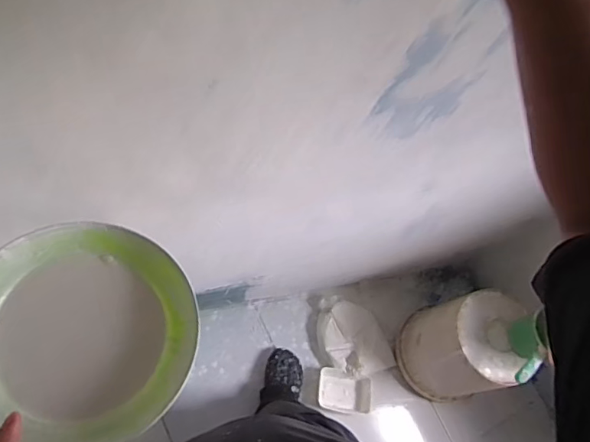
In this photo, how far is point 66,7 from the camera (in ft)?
1.397

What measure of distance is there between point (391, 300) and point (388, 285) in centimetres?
5.4

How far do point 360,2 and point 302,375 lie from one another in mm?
1335

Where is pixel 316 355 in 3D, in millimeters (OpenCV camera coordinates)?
(72, 452, 1693)

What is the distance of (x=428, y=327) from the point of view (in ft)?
5.368

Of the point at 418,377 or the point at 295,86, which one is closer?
the point at 295,86

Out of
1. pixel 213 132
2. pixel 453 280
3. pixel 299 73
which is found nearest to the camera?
pixel 299 73

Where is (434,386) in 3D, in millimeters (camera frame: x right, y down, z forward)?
(467, 556, 1695)

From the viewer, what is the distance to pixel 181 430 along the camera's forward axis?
150.9cm

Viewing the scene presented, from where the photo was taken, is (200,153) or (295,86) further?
(200,153)

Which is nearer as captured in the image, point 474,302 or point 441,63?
point 441,63

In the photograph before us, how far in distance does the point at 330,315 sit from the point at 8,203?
1.209m

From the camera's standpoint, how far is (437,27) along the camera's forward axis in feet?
1.789

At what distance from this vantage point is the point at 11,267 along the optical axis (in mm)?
482

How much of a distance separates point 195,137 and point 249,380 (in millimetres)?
1157

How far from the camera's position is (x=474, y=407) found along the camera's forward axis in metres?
1.661

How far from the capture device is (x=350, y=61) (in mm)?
567

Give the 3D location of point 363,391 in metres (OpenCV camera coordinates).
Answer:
(0.226, 0.567, 1.672)

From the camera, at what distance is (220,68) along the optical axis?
1.681 feet

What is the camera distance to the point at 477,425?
1.681 meters

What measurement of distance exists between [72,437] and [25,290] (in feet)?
0.531

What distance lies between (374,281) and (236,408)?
0.650 metres

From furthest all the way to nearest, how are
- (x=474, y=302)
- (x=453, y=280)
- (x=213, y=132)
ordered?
(x=453, y=280), (x=474, y=302), (x=213, y=132)
